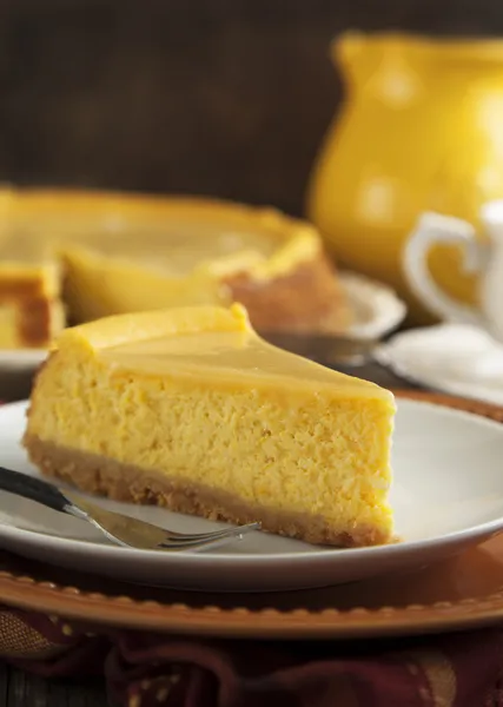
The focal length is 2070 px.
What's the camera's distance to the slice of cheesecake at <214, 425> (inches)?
23.7 inches
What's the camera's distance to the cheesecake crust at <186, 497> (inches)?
23.8 inches
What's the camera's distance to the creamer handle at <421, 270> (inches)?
33.9 inches
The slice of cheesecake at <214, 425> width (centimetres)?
6.1 centimetres
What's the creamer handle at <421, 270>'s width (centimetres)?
3.3 centimetres
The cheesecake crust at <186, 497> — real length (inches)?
4.4 inches
